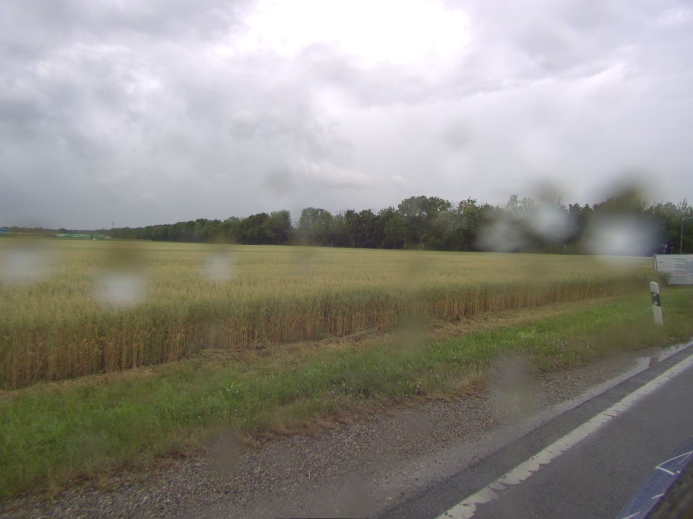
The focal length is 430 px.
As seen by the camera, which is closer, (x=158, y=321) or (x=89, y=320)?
(x=89, y=320)

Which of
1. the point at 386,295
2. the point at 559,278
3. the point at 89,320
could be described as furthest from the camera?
the point at 559,278

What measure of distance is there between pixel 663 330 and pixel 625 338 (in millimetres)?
1730

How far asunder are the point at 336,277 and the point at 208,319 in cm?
543

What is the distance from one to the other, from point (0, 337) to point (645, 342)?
9.62 metres

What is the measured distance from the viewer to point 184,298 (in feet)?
24.3

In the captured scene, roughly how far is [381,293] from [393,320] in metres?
0.70

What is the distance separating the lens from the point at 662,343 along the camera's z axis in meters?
7.59

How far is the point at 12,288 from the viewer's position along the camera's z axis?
23.8ft

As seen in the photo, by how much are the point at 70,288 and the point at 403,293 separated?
695 cm

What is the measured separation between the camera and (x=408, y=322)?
10.2m

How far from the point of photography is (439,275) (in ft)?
46.6

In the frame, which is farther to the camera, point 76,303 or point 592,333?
point 592,333

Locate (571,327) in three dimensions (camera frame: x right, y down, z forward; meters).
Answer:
(4.13, 1.21, 8.17)

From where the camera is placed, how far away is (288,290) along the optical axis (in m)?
8.39

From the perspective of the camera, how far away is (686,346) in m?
7.56

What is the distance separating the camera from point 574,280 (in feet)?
56.3

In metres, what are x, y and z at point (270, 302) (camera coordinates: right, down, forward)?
(-1.41, 0.78, 7.90)

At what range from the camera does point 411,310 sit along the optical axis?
10843mm

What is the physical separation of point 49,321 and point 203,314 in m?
2.23

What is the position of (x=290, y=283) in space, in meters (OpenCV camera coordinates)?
(-1.37, 0.56, 10.43)

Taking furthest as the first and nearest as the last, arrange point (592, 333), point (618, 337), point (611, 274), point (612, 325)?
1. point (611, 274)
2. point (612, 325)
3. point (592, 333)
4. point (618, 337)

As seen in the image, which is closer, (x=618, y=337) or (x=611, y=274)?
(x=618, y=337)
